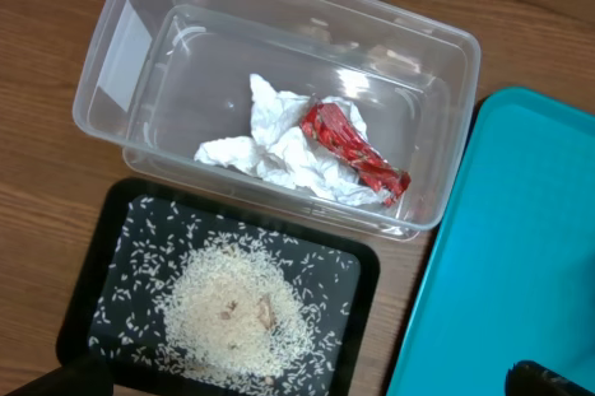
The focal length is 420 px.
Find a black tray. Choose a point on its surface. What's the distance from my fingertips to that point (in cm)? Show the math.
Where the fingertips would meet: at (306, 376), depth ≈ 9.5 cm
Black tray: at (336, 268), depth ≈ 43.7 cm
Forward = object depth − fingertip depth = 43.7 − 9.5 = 34.2 cm
Right of the fingertips ≈ 2.8 cm
Down from the fingertips ≈ 0.6 cm
Total distance = √(forward² + right² + down²) = √(34.2² + 2.8² + 0.6²) = 34.3 cm
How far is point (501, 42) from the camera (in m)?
0.484
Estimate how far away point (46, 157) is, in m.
0.423
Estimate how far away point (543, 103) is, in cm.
46.8
